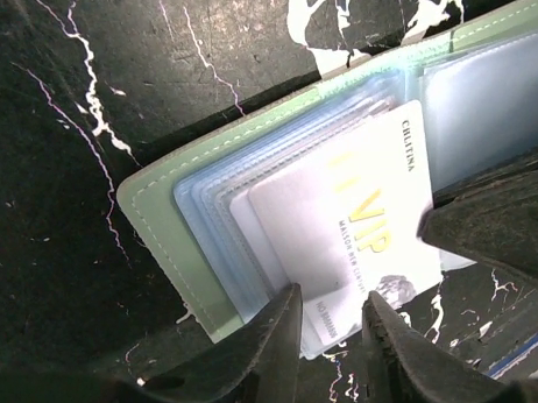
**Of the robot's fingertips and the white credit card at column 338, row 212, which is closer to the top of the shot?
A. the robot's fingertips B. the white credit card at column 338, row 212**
B

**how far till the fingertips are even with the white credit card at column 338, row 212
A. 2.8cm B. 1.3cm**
B

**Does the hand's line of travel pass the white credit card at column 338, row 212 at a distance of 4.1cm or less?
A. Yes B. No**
A

